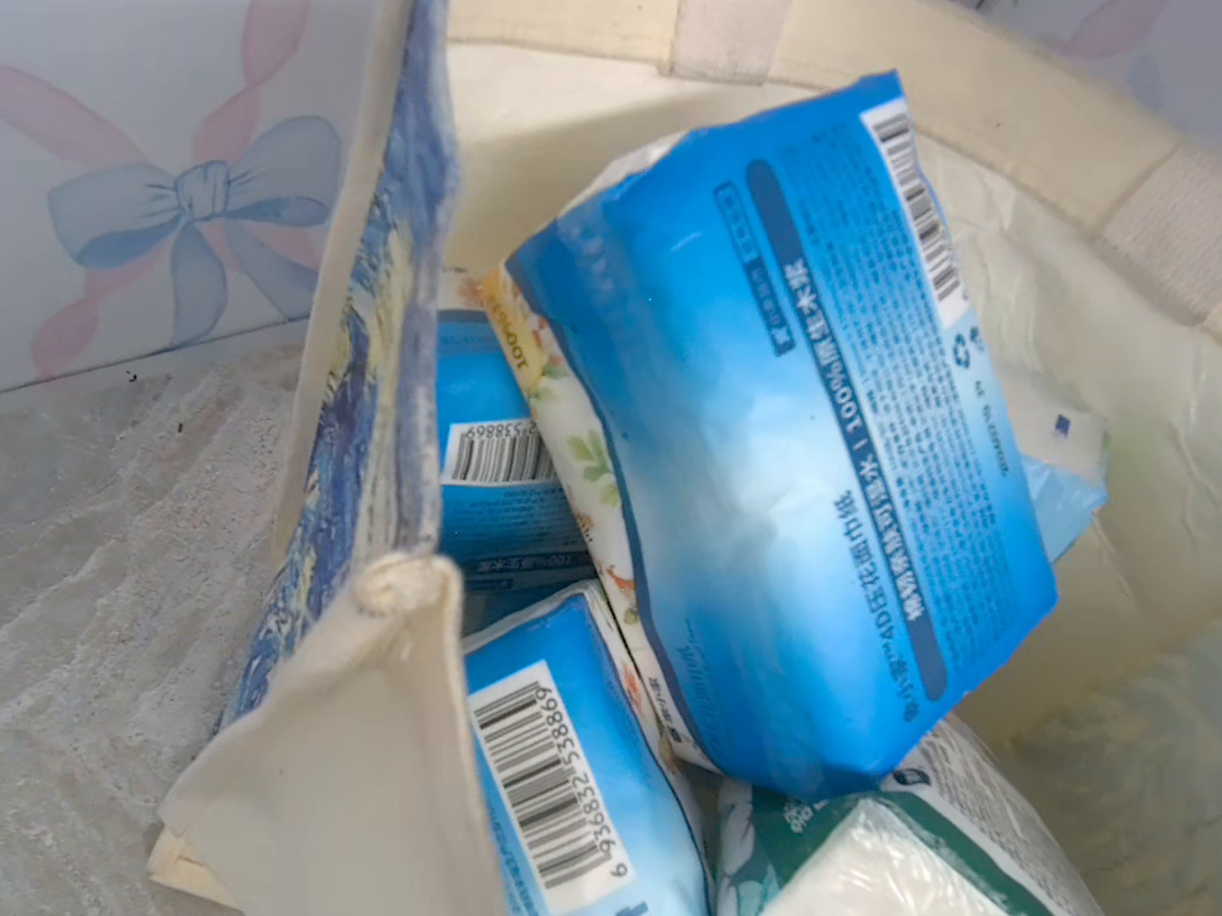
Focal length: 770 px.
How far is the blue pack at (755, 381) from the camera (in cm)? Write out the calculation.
Physical size ≈ 12.5 cm
Edges: (677, 143), (884, 775)
Apparent size = √((884 - 677)² + (775 - 143)²) = 665 px
Distance = focal length × physical size / apparent size = 770 × 12.5 / 665 = 14.5 cm
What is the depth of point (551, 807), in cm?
15.5
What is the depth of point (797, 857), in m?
0.152
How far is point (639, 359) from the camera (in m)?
0.152
